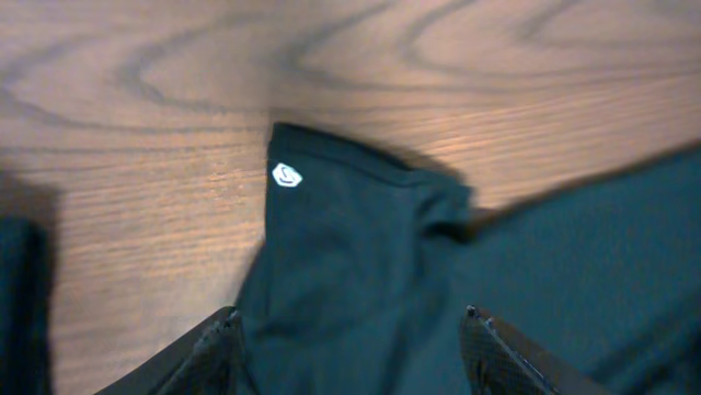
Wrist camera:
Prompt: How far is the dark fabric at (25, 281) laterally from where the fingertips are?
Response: left by 20.5 cm

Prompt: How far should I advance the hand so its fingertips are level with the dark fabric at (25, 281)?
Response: 10.4 cm

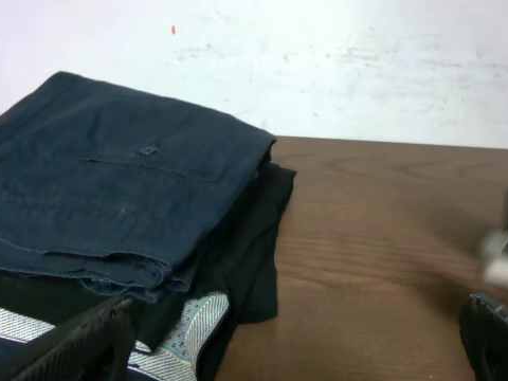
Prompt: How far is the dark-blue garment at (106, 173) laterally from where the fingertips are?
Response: left by 15.3 cm

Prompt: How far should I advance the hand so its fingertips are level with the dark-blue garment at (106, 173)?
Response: 17.7 cm

